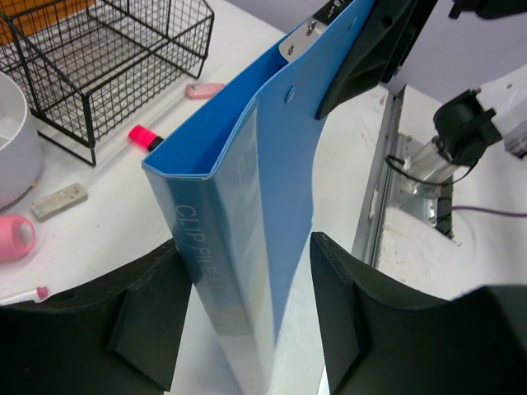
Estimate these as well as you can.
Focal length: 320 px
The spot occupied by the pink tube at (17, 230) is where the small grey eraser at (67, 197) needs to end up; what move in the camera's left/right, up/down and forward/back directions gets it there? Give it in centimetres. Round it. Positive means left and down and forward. (+1, +3, -5)
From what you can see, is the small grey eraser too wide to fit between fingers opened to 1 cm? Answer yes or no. yes
